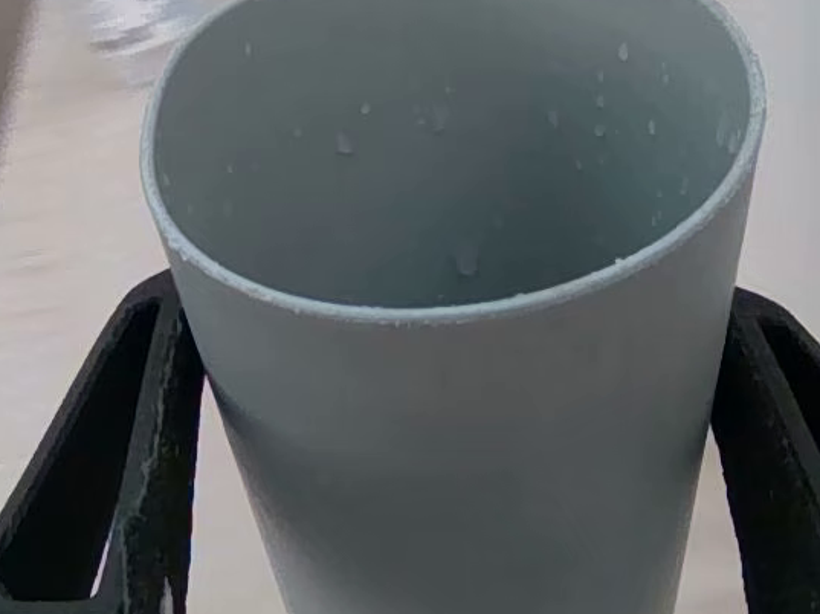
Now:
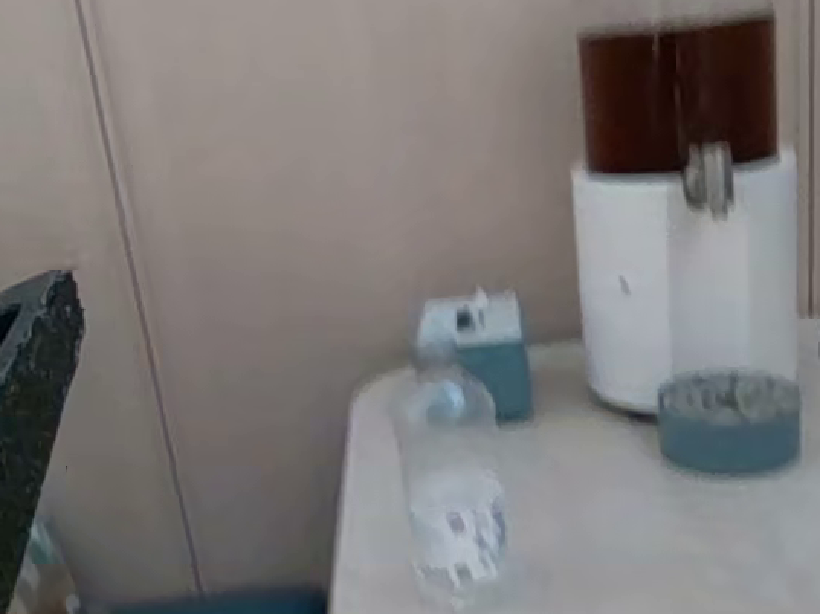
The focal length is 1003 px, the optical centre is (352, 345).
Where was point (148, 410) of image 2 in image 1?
out of view
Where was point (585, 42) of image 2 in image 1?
out of view
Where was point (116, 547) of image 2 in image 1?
out of view
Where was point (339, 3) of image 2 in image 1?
out of view
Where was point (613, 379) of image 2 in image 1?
out of view
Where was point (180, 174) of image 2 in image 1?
out of view
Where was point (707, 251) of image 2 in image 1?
out of view
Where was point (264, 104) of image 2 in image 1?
out of view
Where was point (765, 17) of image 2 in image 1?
out of view
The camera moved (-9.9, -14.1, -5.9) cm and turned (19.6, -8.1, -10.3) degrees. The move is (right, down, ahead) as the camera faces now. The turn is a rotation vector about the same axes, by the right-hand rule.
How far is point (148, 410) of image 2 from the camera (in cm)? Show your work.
Same point in image 1: out of view, so can't triangulate
Estimated depth ≈ 127.5 cm
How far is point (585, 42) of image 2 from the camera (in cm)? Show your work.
Same point in image 1: out of view, so can't triangulate
Estimated depth ≈ 95.2 cm
